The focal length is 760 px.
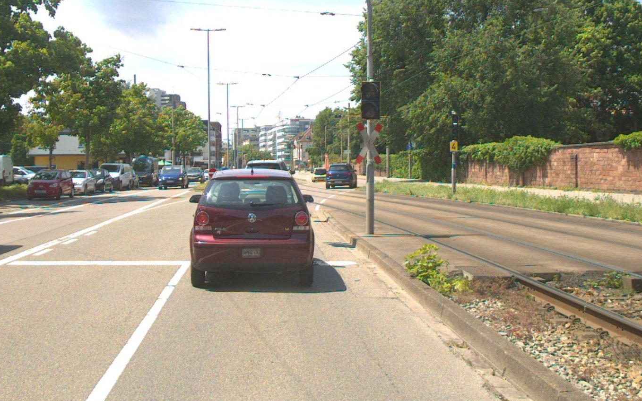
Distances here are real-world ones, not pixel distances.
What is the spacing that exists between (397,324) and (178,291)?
3.04 meters

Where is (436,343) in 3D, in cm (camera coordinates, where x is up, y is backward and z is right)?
(-122, -700, 103)

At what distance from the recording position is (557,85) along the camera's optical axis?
52.9m

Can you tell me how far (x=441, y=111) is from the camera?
54399mm

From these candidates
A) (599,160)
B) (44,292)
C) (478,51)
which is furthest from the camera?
(478,51)

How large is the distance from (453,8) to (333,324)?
171 feet

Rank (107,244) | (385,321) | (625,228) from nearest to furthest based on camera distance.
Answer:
1. (385,321)
2. (107,244)
3. (625,228)

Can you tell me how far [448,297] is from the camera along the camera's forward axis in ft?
28.6

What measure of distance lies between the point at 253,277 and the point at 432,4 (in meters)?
51.3

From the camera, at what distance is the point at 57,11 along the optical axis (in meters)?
36.3

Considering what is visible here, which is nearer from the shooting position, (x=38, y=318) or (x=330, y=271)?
(x=38, y=318)

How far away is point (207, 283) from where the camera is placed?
32.7ft

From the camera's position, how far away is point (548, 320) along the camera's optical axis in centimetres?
788

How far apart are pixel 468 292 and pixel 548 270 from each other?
1.80 m

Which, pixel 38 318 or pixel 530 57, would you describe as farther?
pixel 530 57

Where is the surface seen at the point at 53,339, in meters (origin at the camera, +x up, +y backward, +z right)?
(-1.19, -6.75, -2.39)

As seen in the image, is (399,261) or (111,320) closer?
(111,320)

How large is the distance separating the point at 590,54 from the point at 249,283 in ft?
244

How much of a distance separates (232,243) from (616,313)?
14.4 feet

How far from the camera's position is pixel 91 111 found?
5581 cm

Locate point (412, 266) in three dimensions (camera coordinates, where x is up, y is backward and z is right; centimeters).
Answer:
(-80, -994, 118)

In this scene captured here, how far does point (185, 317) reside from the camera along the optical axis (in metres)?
7.84

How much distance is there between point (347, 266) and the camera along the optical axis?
1201cm
